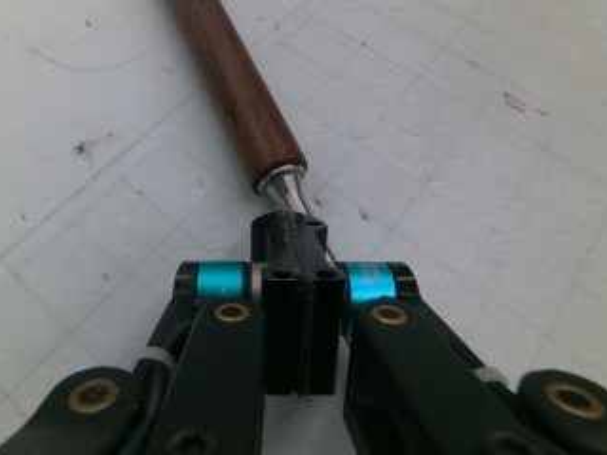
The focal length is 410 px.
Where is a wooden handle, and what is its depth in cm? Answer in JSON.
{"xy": [238, 90], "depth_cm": 11.6}
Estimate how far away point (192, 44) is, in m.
0.138
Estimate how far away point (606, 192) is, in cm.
12.7
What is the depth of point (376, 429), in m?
0.067
